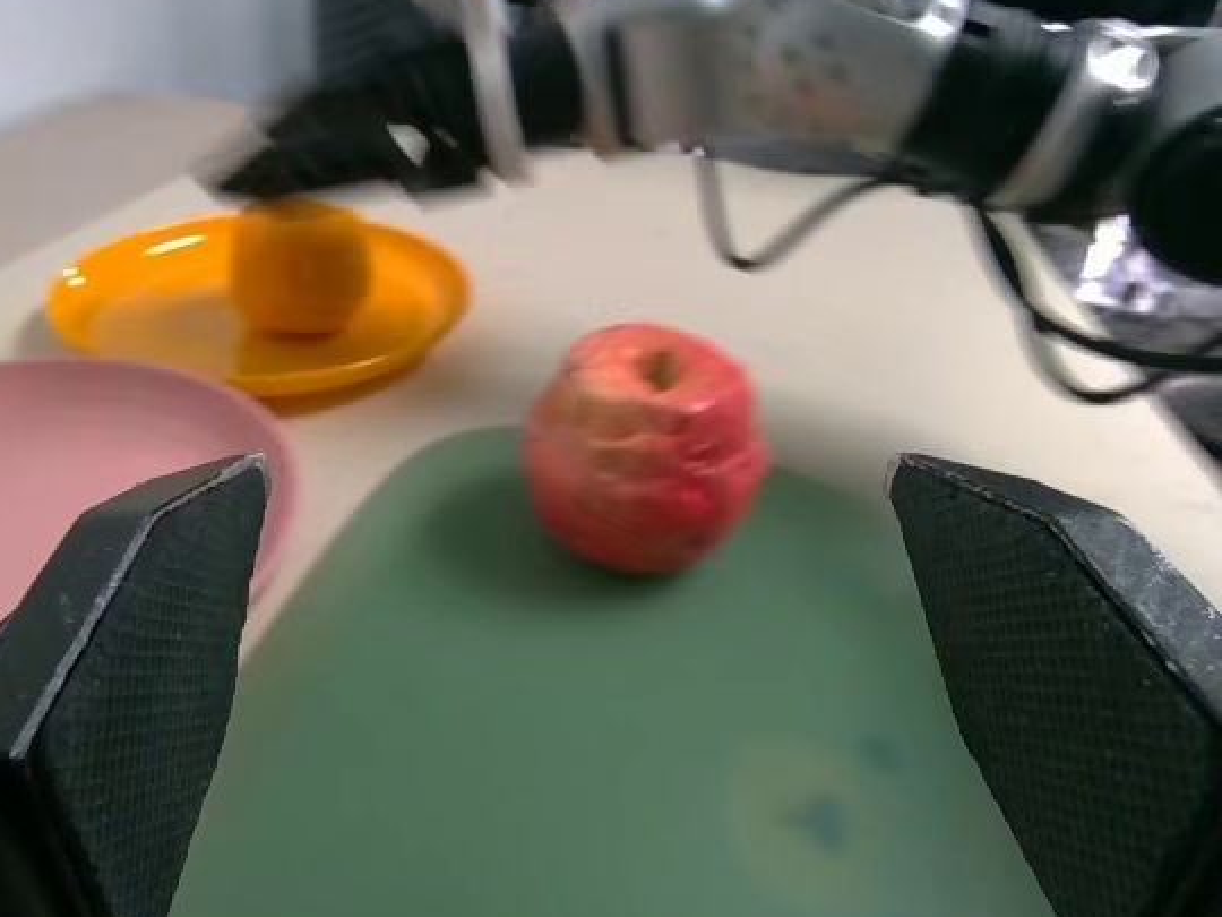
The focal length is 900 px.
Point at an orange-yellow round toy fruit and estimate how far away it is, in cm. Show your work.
Location: (299, 252)
Endpoints: (231, 267), (369, 267)
Span in pixels = 369 - 231 = 138 px
Actual span ~ 6.0 cm
Depth = focal length * actual span / span in pixels = 900 * 6.0 / 138 = 39.1 cm
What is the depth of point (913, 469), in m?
0.097
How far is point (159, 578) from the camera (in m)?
0.073
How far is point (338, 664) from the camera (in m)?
0.249
